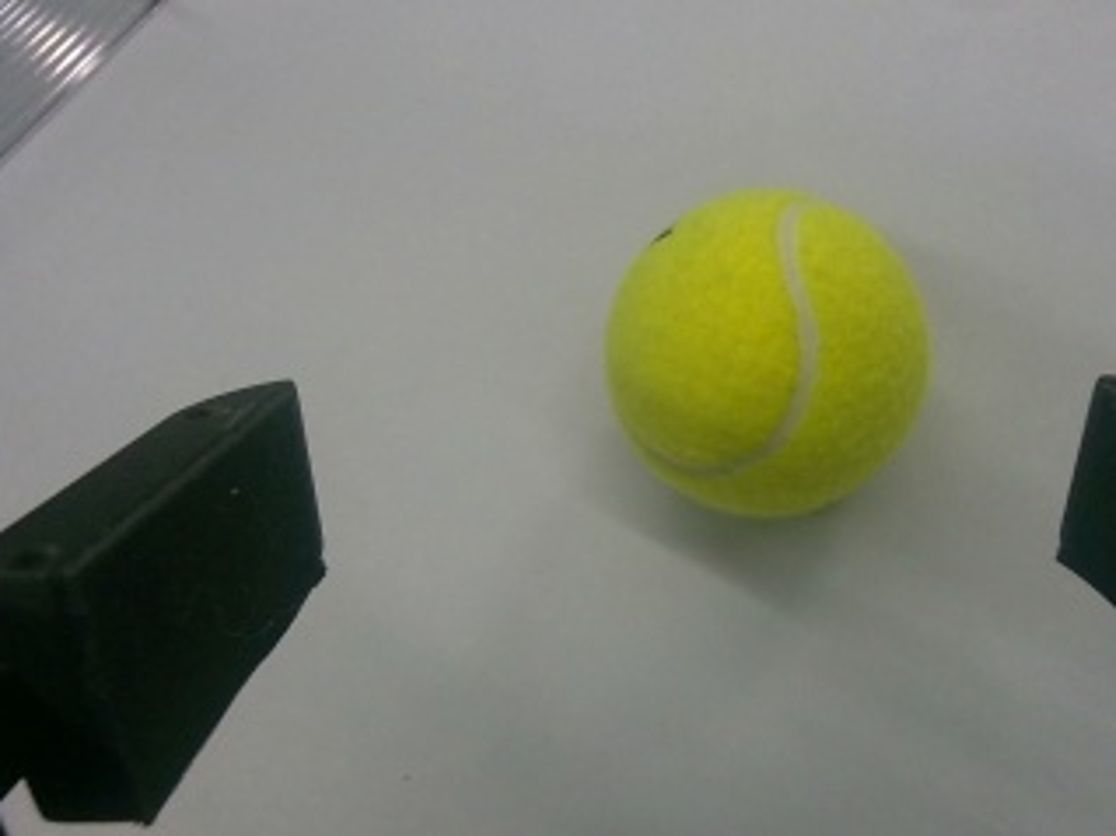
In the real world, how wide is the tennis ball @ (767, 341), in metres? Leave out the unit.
0.061
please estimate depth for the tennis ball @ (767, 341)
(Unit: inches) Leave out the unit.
5.0
